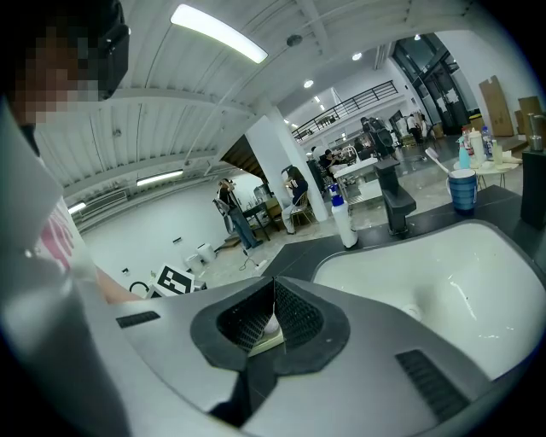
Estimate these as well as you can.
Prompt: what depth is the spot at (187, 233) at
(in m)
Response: About 3.68 metres.

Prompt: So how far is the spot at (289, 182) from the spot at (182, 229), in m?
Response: About 3.69 metres.

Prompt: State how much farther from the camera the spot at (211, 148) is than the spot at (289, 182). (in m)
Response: About 1.06 metres.

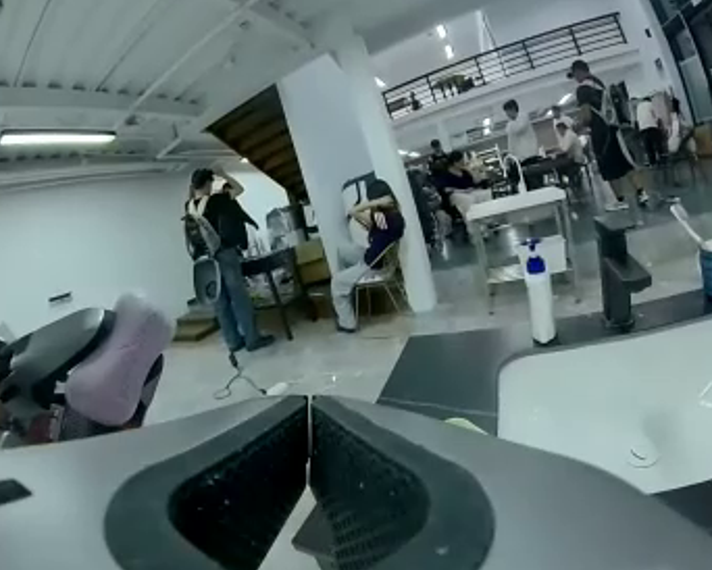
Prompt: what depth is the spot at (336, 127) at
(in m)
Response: About 3.48 metres.

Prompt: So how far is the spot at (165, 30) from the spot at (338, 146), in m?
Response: About 2.22 metres.

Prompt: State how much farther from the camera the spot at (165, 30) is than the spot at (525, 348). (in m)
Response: About 1.18 metres.

